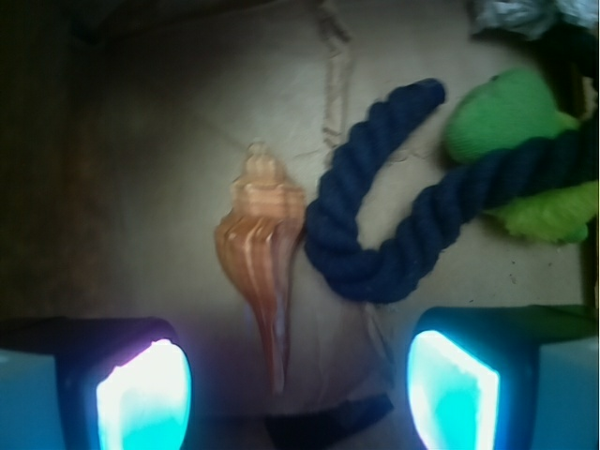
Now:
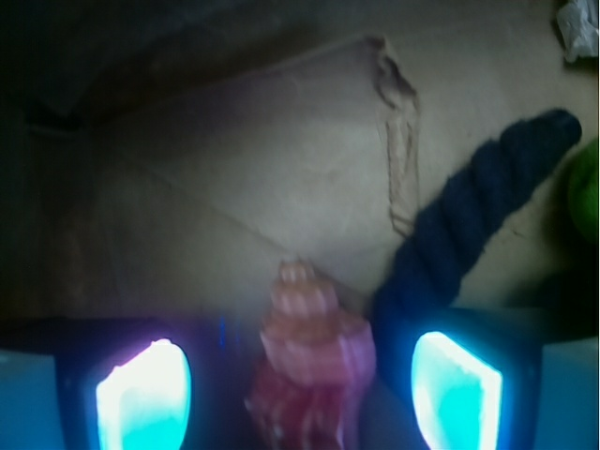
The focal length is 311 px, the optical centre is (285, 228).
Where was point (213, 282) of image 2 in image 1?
[189, 169]
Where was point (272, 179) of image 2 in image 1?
[241, 96]
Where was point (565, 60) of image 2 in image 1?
[471, 32]
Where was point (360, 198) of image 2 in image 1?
[304, 115]
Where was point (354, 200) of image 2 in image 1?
[300, 116]
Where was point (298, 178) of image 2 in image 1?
[261, 97]
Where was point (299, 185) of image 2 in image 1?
[261, 102]
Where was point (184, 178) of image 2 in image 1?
[175, 89]
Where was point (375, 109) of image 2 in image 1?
[322, 52]
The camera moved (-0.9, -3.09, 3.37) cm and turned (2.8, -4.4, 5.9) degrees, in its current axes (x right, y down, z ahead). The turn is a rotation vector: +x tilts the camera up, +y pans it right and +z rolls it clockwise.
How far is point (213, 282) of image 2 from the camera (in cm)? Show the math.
In image 1: (189, 169)
Lens distortion: small
Without the rotation = (189, 169) rotated by (-2.8, 4.4, -5.9) degrees = (211, 194)
Parallax in y = 194 − 282 = -88 px
Pixels from centre = 194 − 228 = -34 px
Depth = (focal length × move down − pixels from centre × move ahead) / parallax = (311 × (-3.09) − (-34) × 3.37) / (-88) = (-960.99 − (-114.58)) / (-88) = -846.41 / (-88) = 9.6 cm
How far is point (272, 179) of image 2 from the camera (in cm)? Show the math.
In image 1: (241, 96)
Lens distortion: small
Without the rotation = (241, 96) rotated by (-2.8, 4.4, -5.9) degrees = (254, 119)
Parallax in y = 119 − 179 = -60 px
Pixels from centre = 119 − 228 = -109 px
Depth = (focal length × move down − pixels from centre × move ahead) / parallax = (311 × (-3.09) − (-109) × 3.37) / (-60) = (-960.99 − (-367.33)) / (-60) = -593.66 / (-60) = 9.9 cm
